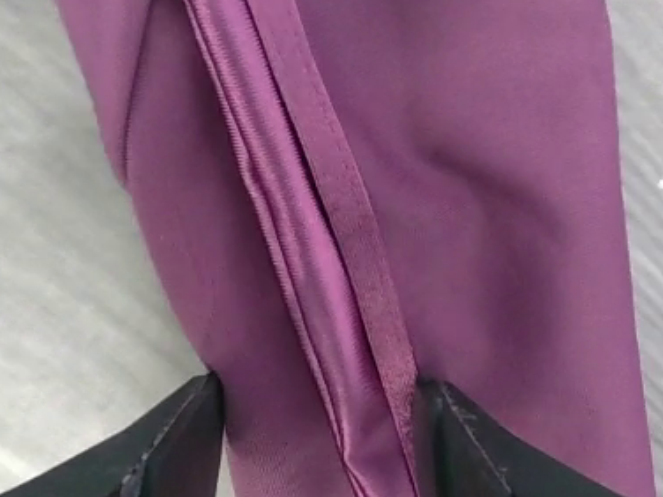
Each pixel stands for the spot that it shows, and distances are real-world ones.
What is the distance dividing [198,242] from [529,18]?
0.075m

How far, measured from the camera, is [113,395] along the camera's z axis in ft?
0.495

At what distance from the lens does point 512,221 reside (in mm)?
138

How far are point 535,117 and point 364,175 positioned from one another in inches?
1.34

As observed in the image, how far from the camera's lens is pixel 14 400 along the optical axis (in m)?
0.150

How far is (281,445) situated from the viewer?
0.147m

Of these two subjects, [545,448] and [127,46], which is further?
[545,448]

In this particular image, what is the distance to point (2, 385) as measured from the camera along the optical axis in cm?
14.9

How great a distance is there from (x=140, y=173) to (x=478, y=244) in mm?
68

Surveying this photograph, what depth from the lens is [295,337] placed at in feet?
0.462

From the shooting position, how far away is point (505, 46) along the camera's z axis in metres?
0.131

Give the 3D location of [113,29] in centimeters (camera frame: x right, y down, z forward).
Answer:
(-3.8, -3.8, 12.5)

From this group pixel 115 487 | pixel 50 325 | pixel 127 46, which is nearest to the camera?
pixel 115 487

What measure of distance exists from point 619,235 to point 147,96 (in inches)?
3.79

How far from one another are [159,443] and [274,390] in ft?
0.149

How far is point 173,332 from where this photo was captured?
14.8cm

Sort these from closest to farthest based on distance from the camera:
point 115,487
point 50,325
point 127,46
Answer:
point 115,487 < point 127,46 < point 50,325

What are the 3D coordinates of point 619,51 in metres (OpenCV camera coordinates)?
(0.056, -0.038, 0.137)

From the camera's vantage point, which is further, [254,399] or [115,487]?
[254,399]

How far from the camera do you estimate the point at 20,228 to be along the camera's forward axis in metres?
0.141

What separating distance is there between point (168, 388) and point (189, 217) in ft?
0.135

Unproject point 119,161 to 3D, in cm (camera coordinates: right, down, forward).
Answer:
(-4.0, -1.6, 13.3)
